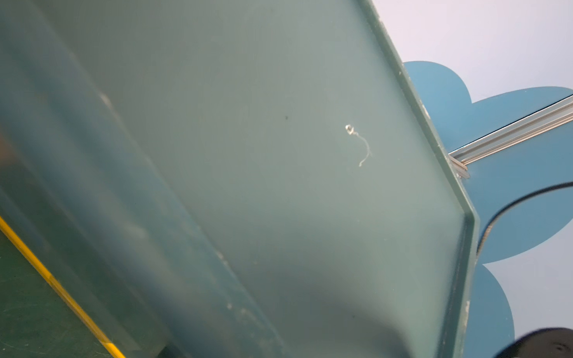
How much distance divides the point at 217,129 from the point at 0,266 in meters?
0.225

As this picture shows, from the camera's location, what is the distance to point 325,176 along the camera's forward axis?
9.6cm

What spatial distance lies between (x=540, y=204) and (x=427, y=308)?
65.3cm

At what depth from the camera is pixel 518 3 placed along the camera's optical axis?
421 millimetres

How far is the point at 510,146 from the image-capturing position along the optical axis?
23.04 inches

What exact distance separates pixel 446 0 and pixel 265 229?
0.555 meters

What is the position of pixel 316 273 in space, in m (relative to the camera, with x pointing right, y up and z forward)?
(0.010, -0.029, 0.083)

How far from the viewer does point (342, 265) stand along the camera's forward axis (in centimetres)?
9.1

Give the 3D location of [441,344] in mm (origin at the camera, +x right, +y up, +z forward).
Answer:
(71, -71, 111)

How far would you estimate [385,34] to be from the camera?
14.9cm

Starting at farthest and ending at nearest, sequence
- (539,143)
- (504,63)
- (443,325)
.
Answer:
(539,143) → (504,63) → (443,325)

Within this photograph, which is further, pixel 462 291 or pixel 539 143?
pixel 539 143

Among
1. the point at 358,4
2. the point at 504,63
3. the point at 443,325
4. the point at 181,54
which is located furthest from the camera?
the point at 504,63

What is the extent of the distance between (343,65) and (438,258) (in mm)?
104

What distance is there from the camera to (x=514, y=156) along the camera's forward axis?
58.1cm

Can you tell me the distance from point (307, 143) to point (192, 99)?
0.040 m

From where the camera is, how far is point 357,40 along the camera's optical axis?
137mm

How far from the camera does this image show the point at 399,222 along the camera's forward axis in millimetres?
120

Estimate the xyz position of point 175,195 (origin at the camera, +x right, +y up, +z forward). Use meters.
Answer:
(-0.025, -0.004, 0.060)

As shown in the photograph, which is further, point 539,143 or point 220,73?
point 539,143

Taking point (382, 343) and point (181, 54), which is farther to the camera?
point (382, 343)

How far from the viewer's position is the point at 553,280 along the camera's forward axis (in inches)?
20.50

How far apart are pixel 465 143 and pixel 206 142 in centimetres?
71.6
